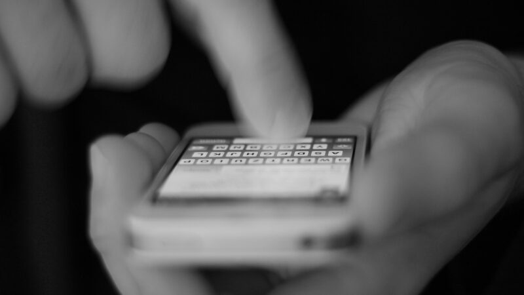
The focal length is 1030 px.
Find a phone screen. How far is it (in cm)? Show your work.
Location: (260, 169)
Edge pixels: (164, 181), (350, 165)
Apparent span = √((350 − 164)² + (181 − 165)²) = 187 px
Real span ≈ 5.2 cm
Distance = focal length × real span / apparent span = 1030 × 5.2 / 187 = 28.6 cm
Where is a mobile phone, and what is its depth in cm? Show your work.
Location: (251, 199)
Edge pixels: (128, 223), (361, 166)
Apparent span = √((361 − 128)² + (223 − 166)²) = 240 px
Real span ≈ 6.1 cm
Distance = focal length × real span / apparent span = 1030 × 6.1 / 240 = 26.2 cm
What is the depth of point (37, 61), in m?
0.283
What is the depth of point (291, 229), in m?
0.246
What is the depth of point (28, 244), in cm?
40.5
